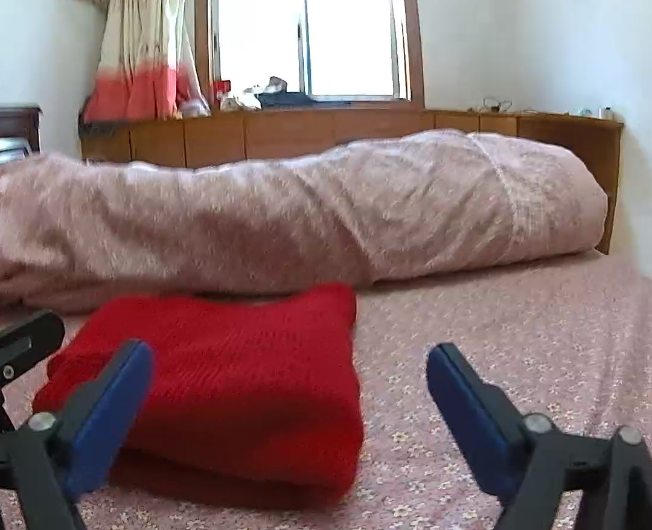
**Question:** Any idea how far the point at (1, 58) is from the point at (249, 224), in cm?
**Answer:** approximately 197 centimetres

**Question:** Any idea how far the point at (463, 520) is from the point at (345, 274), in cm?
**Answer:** approximately 33 centimetres

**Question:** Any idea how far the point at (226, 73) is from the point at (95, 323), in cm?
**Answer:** approximately 264 centimetres

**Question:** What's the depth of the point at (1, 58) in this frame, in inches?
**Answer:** approximately 44 inches

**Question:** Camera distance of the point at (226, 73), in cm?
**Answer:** approximately 240 centimetres

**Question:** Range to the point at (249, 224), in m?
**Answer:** approximately 0.43 metres

